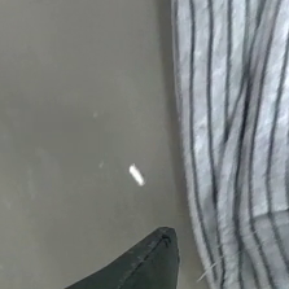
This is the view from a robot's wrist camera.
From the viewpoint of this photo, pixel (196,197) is seventeen centimetres away.
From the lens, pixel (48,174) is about eighteen centimetres away.
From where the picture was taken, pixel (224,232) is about sixteen centimetres away.
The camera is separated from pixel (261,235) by sixteen centimetres.
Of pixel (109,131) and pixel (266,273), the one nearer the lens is pixel (266,273).
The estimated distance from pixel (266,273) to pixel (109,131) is seven centimetres.
